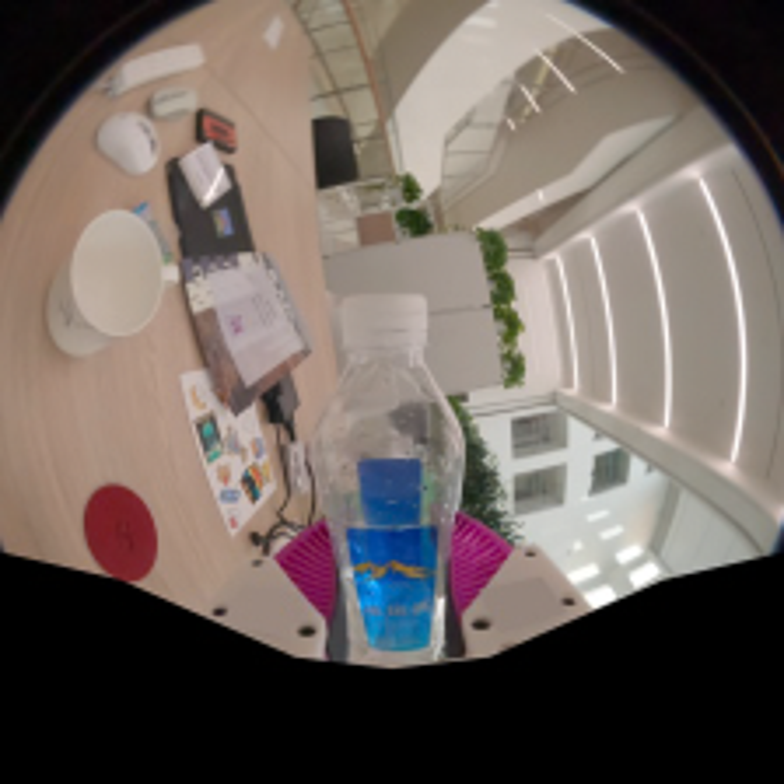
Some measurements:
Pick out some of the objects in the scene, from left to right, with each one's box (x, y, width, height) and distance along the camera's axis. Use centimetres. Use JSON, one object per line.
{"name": "black notebook", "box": [168, 158, 88, 101], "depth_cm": 34.3}
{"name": "sticker sheet", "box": [182, 371, 94, 165], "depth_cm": 36.3}
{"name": "black power adapter", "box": [262, 374, 39, 67], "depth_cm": 48.7}
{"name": "black chair", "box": [312, 116, 45, 73], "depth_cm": 111.1}
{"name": "green plant", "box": [396, 206, 38, 32], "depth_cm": 290.1}
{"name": "green plant", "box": [399, 172, 25, 31], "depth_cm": 268.7}
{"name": "green plant", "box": [448, 399, 74, 143], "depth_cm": 391.4}
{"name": "green plant", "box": [476, 228, 32, 48], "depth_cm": 273.6}
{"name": "green plant", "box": [490, 270, 24, 38], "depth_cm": 286.8}
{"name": "green plant", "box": [494, 304, 31, 42], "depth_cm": 290.6}
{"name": "green plant", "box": [500, 346, 25, 42], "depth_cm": 297.0}

